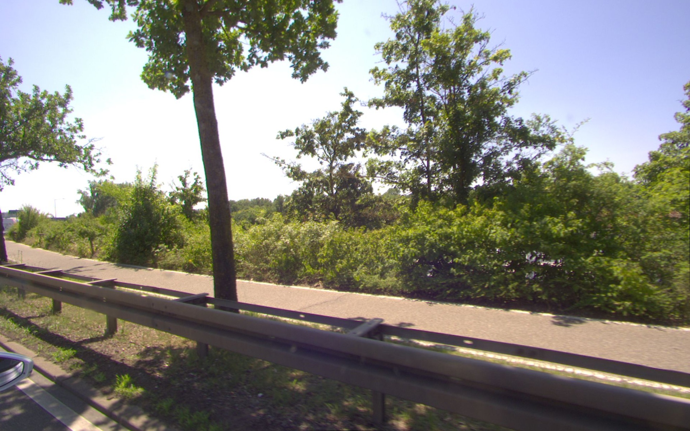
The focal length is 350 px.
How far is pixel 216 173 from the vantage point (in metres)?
4.19

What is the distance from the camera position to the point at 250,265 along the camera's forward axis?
8.46 m

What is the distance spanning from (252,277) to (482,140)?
20.6 ft

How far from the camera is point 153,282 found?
8.49m

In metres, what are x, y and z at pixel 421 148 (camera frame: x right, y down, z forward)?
(1.61, -1.50, 7.51)

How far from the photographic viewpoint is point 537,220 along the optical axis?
5637mm

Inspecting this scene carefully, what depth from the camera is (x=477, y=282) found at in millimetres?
5643

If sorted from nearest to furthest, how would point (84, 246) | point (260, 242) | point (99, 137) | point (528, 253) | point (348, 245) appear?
point (528, 253) < point (348, 245) < point (260, 242) < point (99, 137) < point (84, 246)

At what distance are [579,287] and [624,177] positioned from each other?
2393 millimetres

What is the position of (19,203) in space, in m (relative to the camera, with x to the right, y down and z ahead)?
(-25.18, -1.37, 27.24)

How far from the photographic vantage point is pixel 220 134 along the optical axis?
4.36 metres

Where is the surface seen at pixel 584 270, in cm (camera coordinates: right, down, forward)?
(330, 64, 488)

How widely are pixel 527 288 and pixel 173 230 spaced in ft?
34.6

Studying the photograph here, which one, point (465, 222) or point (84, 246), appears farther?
point (84, 246)

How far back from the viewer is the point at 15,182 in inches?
769

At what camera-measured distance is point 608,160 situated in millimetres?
6183

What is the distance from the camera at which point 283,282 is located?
25.4ft

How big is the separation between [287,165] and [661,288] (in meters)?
13.4

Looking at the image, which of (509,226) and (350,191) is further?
(350,191)

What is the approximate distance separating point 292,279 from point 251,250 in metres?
1.66

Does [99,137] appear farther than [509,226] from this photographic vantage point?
Yes

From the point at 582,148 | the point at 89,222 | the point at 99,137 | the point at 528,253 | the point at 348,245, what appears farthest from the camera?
the point at 89,222

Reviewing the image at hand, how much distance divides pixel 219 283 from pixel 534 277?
640 centimetres
